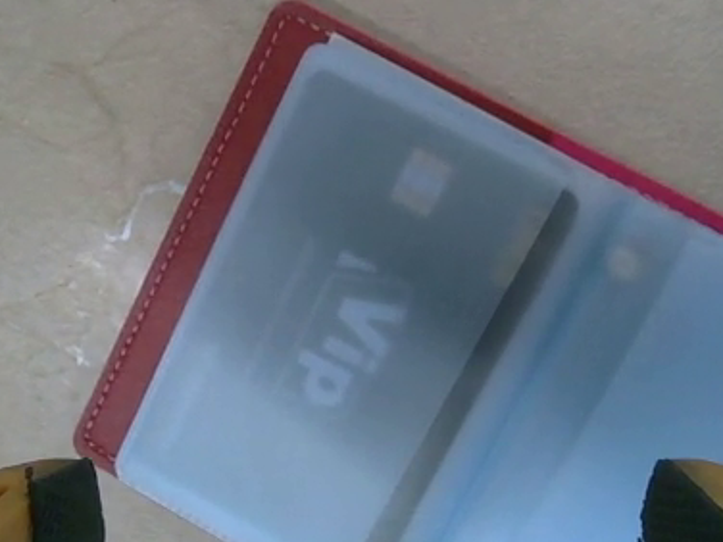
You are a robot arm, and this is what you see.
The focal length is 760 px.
is the red card holder near (x=149, y=323) further away than 300 millimetres from cam
A. No
B. Yes
=> A. No
I want to know how far the surface at (x=247, y=154) is from the camera.
A. 321 millimetres
B. 1515 millimetres
C. 697 millimetres
D. 147 millimetres
=> D. 147 millimetres
Estimate depth: the surface at (x=206, y=143).
A. 154 millimetres
B. 299 millimetres
=> A. 154 millimetres
Please tell me the depth of the dark credit card near (x=408, y=323) as seen from the camera.
A. 142 millimetres
B. 450 millimetres
C. 253 millimetres
=> A. 142 millimetres
Need depth of the surface at (x=397, y=510) from the camera.
A. 253 millimetres
B. 719 millimetres
C. 426 millimetres
D. 150 millimetres
=> D. 150 millimetres
Tell me the distance between the dark credit card near (x=408, y=323) and the red card holder near (x=149, y=323).
A. 26 millimetres
B. 56 millimetres
=> B. 56 millimetres
Tell me the distance from the viewpoint to the surface at (x=533, y=22).
A. 138 millimetres
B. 214 millimetres
=> A. 138 millimetres
camera to the surface at (x=466, y=204) distance pls
A. 137 millimetres
B. 567 millimetres
C. 67 millimetres
D. 279 millimetres
=> A. 137 millimetres
